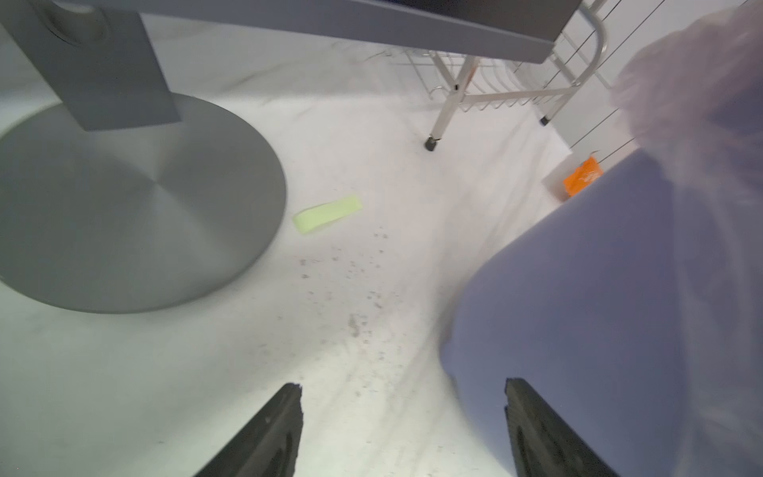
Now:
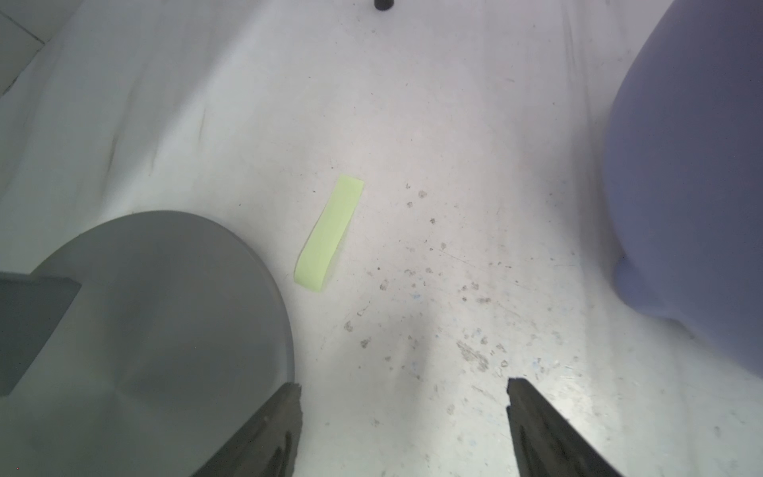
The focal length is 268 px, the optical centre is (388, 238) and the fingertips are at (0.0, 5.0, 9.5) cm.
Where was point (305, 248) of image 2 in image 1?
[310, 209]
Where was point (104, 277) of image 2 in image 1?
[197, 129]
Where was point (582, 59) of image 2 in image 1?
[493, 243]
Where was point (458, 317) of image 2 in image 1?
[360, 302]
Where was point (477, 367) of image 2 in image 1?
[352, 332]
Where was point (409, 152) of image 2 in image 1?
[393, 214]
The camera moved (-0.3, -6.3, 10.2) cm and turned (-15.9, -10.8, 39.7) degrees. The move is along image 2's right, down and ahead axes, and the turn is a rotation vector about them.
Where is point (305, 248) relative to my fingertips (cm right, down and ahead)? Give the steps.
Match in image 1: (310, 209)
Lens distortion: small
With the camera's turn undone = (310, 209) rotated by (15.9, 10.8, -39.7) degrees = (332, 180)
Disparity in y = 180 - 248 = -68 px
Pixels from centre = 180 - 238 = -58 px
Depth = (focal length * move down - pixels from centre * move ahead) / disparity = (268 * (-6.3) - (-58) * 10.2) / (-68) = (-1688.4 - (-591.6)) / (-68) = -1096.8 / (-68) = 16.1 cm
Right of the camera = (x - centre x) * depth / focal length = (305 - 388) * 16.1 / 268 = -5.0 cm
Down from the camera = (y - centre y) * depth / focal length = (248 - 238) * 16.1 / 268 = 0.6 cm
From the fingertips = (right, down, depth) - fingertips = (-5.0, 0.6, 16.1) - (0.0, 5.0, 9.5) = (-5.0, -4.4, 6.6) cm
Between the fingers? no
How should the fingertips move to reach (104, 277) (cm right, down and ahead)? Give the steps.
Match in image 1: (197, 129)
Lens distortion: small, but non-square pixels can throw off triangulation
Estimated depth: about 16.3 cm
Right of the camera: about -17.4 cm
Down from the camera: about 2.2 cm
From the fingertips = (right, down, depth) - fingertips = (-17.4, 2.2, 16.3) - (0.0, 5.0, 9.5) = (-17.4, -2.8, 6.8) cm
Between the fingers? no
